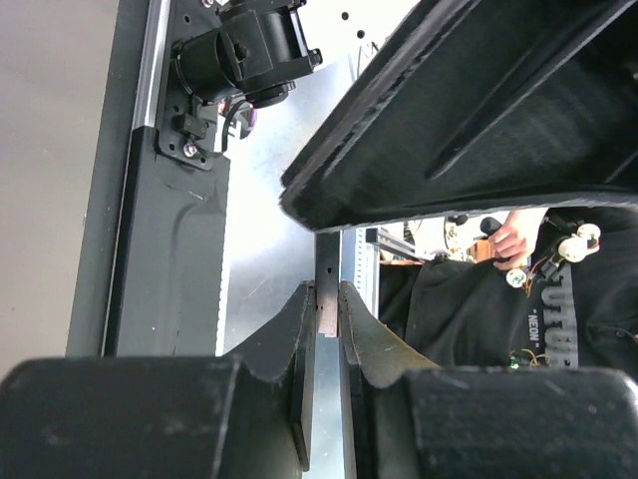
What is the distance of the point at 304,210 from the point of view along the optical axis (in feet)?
0.31

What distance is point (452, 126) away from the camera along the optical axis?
0.09m

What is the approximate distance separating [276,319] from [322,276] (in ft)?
0.09

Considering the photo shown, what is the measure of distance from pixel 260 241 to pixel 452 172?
0.43 m

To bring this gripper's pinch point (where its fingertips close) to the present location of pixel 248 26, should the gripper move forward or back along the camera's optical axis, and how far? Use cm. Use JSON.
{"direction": "forward", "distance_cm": 16.6}

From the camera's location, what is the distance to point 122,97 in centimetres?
35.2

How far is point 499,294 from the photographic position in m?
0.93

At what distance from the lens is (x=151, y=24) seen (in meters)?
0.38

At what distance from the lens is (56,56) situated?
0.30m

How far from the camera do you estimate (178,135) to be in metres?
0.39

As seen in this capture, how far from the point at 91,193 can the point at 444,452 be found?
0.36 m

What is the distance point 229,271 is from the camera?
45.9 centimetres

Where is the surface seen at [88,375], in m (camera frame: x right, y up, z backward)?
(-0.020, -0.012, -0.033)

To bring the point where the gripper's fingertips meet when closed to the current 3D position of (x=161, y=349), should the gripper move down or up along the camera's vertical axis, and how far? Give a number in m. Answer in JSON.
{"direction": "down", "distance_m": 0.085}

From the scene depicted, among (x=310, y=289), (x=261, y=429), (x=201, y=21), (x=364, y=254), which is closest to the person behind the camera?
(x=261, y=429)

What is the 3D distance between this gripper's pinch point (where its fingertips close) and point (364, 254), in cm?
63.5

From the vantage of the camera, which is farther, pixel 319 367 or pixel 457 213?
pixel 319 367

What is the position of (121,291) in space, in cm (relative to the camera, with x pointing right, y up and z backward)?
(-17.9, -4.6, -34.2)

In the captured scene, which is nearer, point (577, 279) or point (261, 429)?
point (261, 429)

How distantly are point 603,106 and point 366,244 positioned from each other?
699 millimetres

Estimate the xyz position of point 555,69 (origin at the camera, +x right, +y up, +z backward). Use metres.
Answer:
(0.050, 0.036, -0.082)

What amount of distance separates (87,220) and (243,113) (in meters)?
0.24

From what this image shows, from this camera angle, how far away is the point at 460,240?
3.444 feet

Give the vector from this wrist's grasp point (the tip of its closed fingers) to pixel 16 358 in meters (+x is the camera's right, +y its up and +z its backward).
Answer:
(-0.217, -0.064, -0.122)

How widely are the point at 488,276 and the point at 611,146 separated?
91.7cm

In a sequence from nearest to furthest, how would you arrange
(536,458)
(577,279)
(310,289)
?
1. (536,458)
2. (310,289)
3. (577,279)
